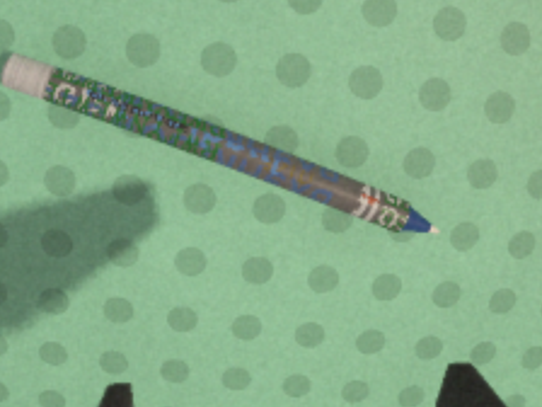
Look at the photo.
Tell me the distance from the camera to the pen at (211, 144).
Options: 19.5 cm | 5.6 cm | 10.5 cm | 3.0 cm
Answer: 19.5 cm
Compute the depth difference, the spot at pixel (231, 320) minus the spot at pixel (15, 13).
Options: 4.3 cm | 2.6 cm | 1.5 cm
Answer: 4.3 cm
distance camera the spot at pixel (407, 95)
Options: 20.4 cm | 37.3 cm
Answer: 20.4 cm
what is distance of the spot at pixel (506, 175) to the camera
Options: 45.1 cm | 21.6 cm
Answer: 21.6 cm
At what distance from the camera does the spot at pixel (417, 42) appear?
Options: 4.3 cm | 11.9 cm | 7.1 cm | 19.8 cm
Answer: 19.8 cm
